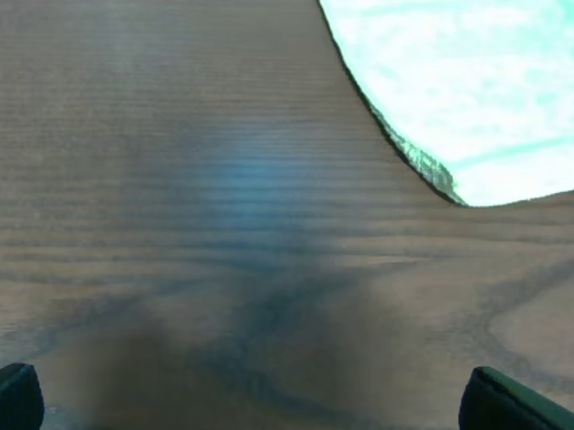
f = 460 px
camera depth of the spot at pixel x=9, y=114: 21.6 cm
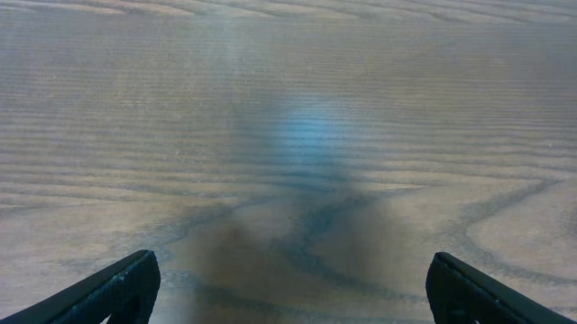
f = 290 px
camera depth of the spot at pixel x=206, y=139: 21.5 cm
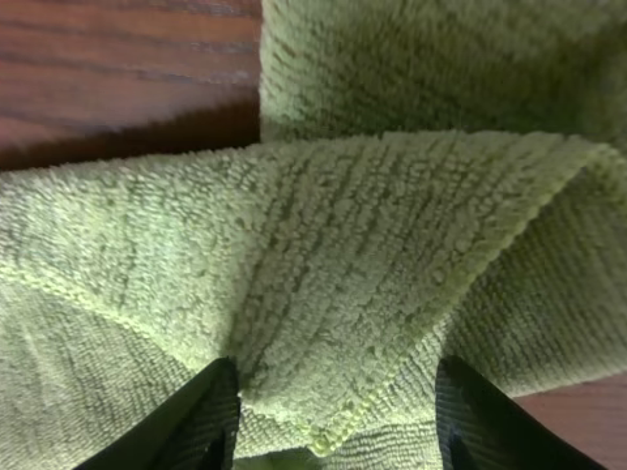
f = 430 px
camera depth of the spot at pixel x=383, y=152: 7.0 cm
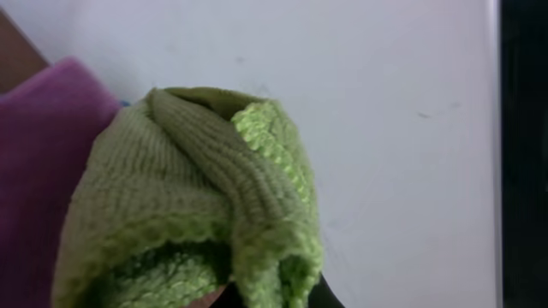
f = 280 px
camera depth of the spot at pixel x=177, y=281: 8.8 cm
